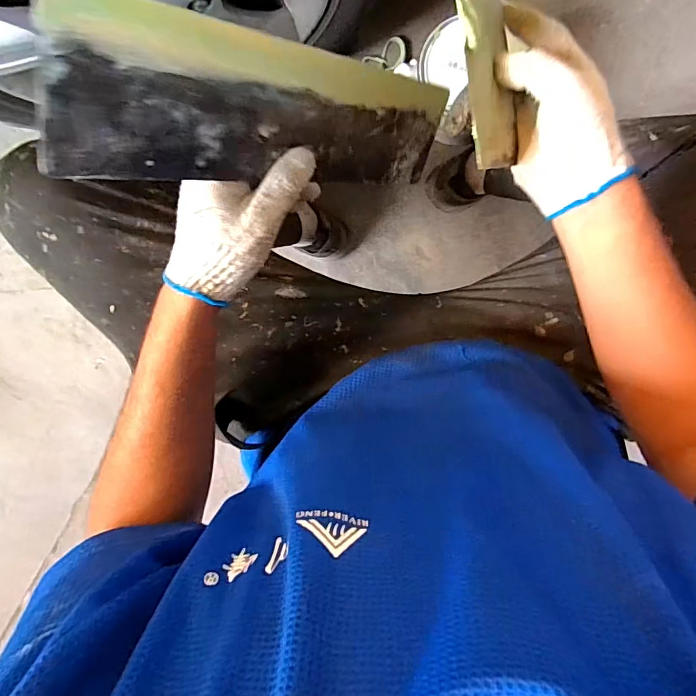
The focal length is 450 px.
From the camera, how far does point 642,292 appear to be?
317 millimetres

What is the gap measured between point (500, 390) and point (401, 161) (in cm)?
21.5

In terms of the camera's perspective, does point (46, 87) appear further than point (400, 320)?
No

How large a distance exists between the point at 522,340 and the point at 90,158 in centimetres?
38.2

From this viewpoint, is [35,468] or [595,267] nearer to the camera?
[595,267]

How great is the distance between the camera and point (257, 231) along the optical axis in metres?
0.295

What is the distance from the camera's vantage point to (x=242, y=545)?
26.1cm

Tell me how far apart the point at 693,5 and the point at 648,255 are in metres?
0.769

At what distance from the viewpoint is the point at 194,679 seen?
193 mm

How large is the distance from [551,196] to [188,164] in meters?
0.256

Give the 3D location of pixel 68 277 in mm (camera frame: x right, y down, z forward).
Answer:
(-249, -67, 399)

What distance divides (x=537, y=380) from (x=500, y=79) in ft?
0.764

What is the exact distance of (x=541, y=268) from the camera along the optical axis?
452mm

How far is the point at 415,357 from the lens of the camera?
0.394 m

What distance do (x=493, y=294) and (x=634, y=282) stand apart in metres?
0.148

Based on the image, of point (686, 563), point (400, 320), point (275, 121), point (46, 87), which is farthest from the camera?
point (400, 320)

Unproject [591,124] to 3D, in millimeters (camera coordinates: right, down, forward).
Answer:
(159, -148, 278)

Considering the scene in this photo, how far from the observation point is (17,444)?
97.6 centimetres

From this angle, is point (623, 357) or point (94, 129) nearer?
point (94, 129)

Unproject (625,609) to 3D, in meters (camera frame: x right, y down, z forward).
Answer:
(0.105, 0.097, 0.187)

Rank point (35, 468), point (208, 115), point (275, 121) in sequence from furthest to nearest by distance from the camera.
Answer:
point (35, 468) → point (275, 121) → point (208, 115)

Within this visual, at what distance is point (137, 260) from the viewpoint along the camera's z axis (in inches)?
16.01

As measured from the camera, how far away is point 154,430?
0.340 meters
